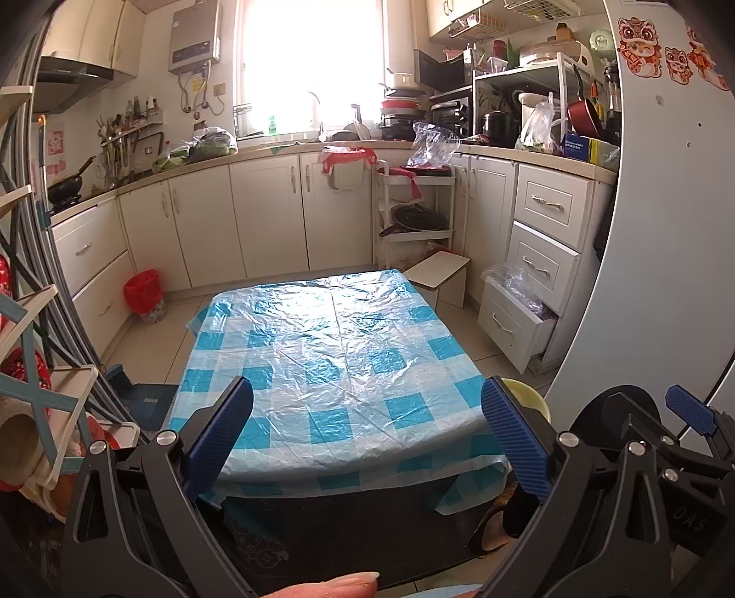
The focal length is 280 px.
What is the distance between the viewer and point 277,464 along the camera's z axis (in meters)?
0.291

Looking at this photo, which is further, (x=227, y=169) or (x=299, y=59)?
(x=299, y=59)

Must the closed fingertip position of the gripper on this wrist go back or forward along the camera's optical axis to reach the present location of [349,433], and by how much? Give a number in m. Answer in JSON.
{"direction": "forward", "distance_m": 0.207}

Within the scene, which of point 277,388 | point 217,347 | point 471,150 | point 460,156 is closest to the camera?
point 277,388

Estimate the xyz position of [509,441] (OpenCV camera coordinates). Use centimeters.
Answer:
(5.1, 5.0, 8.2)

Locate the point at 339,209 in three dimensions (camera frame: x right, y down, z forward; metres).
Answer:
(-0.137, -0.471, 1.429)

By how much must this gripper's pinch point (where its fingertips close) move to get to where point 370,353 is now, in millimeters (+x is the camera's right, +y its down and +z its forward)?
(9, 58, 348)

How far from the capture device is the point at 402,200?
1426 mm

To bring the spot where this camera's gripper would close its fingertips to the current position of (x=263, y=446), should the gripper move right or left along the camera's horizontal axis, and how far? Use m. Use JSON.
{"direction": "left", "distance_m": 0.131}

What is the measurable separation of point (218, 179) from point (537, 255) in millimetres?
1456

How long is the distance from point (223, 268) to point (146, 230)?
54.2cm

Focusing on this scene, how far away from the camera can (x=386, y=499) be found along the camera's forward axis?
23.57 inches

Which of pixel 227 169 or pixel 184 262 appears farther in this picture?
pixel 184 262

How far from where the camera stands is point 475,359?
104.1 cm

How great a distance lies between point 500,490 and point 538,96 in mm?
1282

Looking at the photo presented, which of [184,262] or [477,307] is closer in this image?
[477,307]

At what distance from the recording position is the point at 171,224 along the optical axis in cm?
124.2

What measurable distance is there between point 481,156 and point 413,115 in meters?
0.714

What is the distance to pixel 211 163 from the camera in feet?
3.792

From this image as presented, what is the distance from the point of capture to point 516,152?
790mm

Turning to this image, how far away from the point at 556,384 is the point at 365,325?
546 mm

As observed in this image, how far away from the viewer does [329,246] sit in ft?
5.004

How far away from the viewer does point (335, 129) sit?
1585mm

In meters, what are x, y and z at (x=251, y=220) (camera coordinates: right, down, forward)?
(-0.594, -0.412, 1.363)

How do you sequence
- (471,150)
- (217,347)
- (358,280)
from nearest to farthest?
(217,347), (358,280), (471,150)

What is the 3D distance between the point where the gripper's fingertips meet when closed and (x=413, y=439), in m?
0.247

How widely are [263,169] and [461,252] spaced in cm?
107.2
